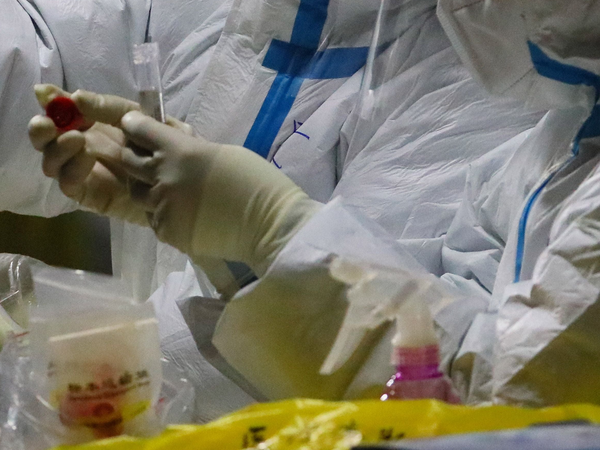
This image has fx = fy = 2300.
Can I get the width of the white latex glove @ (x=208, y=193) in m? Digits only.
0.09
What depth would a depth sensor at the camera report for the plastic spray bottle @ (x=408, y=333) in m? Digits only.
1.57
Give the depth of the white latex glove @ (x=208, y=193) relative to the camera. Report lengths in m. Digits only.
1.71
